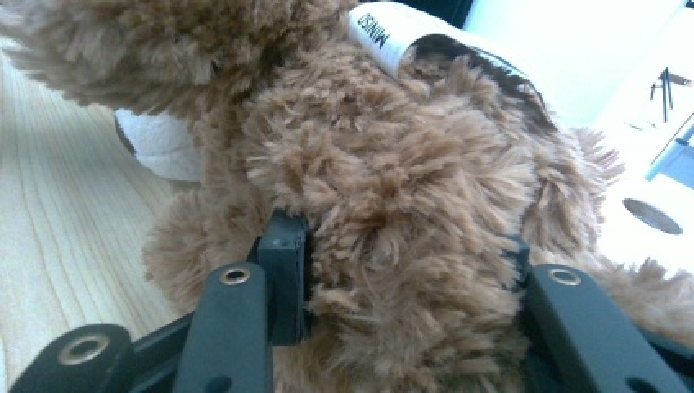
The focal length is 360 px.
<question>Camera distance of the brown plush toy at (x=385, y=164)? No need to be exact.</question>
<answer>Approx. 8 cm</answer>
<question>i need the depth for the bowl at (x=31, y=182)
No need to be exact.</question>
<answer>No bowl in view, so I can't say.</answer>
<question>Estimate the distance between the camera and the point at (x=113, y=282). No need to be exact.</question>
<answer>Approx. 16 cm</answer>
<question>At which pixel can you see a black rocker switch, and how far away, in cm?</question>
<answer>This photo doesn't show any black rocker switch.</answer>
